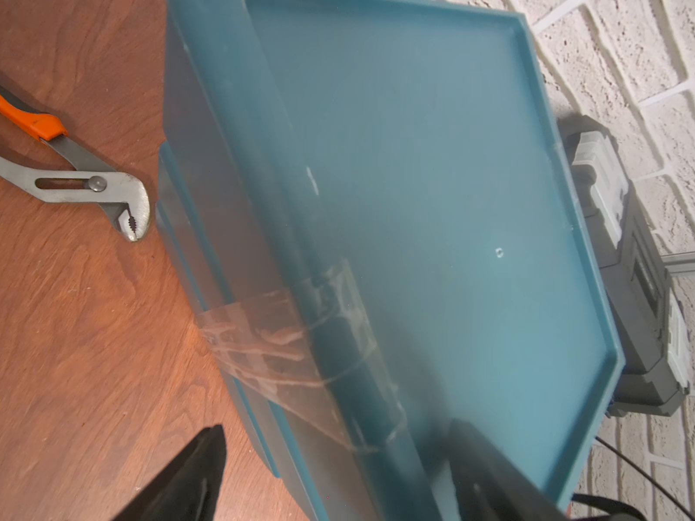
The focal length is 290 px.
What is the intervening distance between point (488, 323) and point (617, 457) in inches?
31.45

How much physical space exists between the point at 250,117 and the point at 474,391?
11.7cm

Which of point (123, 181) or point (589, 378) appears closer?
point (589, 378)

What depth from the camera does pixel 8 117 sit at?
0.675 ft

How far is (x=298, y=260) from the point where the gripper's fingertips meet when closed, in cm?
5.8

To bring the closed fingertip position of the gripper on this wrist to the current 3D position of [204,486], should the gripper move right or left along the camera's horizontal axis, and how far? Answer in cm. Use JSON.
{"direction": "left", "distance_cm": 3.6}

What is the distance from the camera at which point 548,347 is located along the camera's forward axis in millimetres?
144

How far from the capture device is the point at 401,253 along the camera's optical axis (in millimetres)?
102

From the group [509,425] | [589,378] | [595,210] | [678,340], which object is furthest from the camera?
[678,340]

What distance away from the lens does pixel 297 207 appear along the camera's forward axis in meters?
0.07

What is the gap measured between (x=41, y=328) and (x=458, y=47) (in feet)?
1.03

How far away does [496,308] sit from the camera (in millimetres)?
129

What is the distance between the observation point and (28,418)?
0.638ft

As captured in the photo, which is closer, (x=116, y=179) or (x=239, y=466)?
(x=116, y=179)

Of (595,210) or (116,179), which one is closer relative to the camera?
(116,179)

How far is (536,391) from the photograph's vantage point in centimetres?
13.7

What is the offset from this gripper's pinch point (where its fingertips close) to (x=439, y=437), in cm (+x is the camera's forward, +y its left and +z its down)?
(0.7, -3.5, 0.6)

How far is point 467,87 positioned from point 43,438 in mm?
339

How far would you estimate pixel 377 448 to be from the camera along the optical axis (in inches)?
2.76

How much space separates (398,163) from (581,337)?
0.479 ft

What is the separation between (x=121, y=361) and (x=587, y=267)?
33.5 cm

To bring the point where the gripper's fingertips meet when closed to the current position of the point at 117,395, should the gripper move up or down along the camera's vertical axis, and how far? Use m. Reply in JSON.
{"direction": "down", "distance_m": 0.048}

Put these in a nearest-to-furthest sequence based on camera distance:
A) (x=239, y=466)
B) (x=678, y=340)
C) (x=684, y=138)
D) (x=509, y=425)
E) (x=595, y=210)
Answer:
(x=509, y=425) → (x=239, y=466) → (x=595, y=210) → (x=684, y=138) → (x=678, y=340)

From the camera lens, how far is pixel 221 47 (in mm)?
69

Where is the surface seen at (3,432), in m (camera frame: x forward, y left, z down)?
(0.187, 0.232, 0.108)

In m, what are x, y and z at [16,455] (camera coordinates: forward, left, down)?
(0.189, 0.225, 0.124)

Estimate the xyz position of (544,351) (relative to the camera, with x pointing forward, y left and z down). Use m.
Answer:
(0.142, -0.094, 0.041)
